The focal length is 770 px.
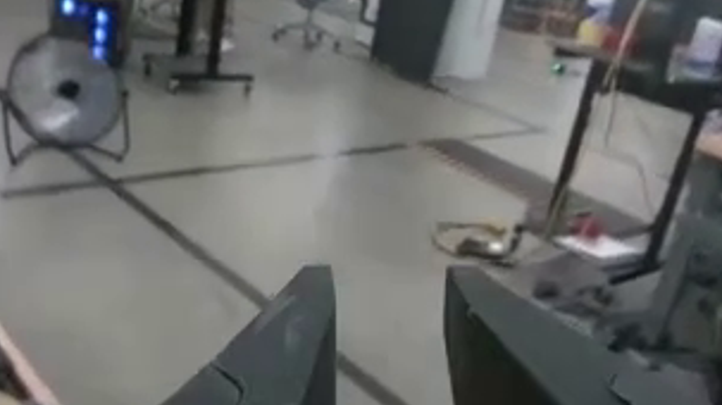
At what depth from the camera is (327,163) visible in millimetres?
4290

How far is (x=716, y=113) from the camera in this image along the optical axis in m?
2.887

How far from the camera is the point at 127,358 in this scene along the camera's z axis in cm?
231.0

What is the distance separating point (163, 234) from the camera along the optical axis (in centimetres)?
310.7

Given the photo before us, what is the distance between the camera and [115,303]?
2.573 meters

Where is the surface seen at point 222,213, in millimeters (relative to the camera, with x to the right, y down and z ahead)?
(-621, 45, 3416)

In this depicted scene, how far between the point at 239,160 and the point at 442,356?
1.796 metres

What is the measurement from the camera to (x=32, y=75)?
11.341 feet

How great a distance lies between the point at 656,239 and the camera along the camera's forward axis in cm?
346.1

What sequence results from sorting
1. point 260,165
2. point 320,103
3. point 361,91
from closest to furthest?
1. point 260,165
2. point 320,103
3. point 361,91

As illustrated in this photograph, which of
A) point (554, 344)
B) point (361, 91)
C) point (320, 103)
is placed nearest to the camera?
point (554, 344)

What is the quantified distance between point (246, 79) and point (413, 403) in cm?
344.7

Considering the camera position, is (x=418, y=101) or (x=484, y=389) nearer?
(x=484, y=389)

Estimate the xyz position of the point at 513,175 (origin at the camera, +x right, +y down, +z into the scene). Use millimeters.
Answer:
(909, -172, 4727)

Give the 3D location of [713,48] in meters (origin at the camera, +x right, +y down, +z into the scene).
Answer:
(1.232, -0.543, 2.751)

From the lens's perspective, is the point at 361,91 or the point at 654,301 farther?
the point at 361,91

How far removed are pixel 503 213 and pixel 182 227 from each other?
1767 mm

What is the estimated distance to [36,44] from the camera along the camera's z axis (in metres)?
3.474

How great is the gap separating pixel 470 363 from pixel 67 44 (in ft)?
12.439

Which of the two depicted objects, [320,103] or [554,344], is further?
[320,103]

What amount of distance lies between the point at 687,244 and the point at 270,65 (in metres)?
3.843

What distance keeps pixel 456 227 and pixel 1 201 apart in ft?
6.763

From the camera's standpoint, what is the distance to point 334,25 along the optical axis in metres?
6.369
